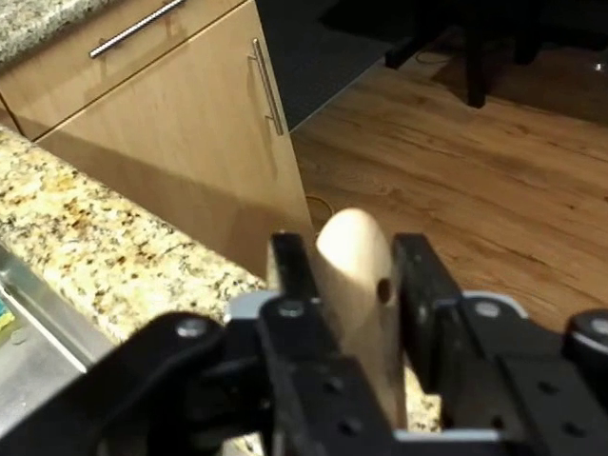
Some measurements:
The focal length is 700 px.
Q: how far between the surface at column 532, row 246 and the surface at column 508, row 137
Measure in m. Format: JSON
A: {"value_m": 0.37}
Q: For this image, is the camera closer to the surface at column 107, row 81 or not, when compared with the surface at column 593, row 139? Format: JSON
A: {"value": true}
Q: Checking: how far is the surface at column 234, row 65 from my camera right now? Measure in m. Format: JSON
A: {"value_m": 1.18}
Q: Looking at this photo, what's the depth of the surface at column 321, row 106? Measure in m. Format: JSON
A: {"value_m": 2.06}
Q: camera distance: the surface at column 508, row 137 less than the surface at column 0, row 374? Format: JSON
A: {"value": false}
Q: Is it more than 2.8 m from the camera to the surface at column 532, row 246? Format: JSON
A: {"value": false}
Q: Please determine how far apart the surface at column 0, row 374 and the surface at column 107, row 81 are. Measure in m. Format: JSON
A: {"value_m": 0.51}
